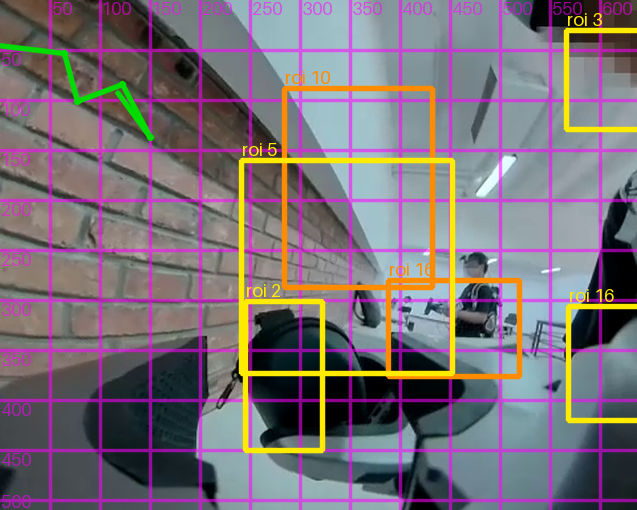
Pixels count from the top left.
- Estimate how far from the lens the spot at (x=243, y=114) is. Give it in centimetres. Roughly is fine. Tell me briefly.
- Somewhere near 35 centimetres.
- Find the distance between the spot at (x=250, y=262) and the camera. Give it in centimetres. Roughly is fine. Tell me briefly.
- Looks like 47 centimetres.
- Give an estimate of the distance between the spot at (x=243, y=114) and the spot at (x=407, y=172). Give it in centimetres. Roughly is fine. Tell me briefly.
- About 301 centimetres.
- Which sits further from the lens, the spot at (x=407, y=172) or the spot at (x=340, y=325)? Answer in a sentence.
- My answer is the spot at (x=407, y=172).
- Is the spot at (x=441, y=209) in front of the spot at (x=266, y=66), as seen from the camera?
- No.
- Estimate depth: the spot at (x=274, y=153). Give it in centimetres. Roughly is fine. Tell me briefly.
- Depth: 47 centimetres.
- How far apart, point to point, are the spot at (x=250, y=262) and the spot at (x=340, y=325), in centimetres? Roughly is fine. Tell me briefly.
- Looks like 133 centimetres.
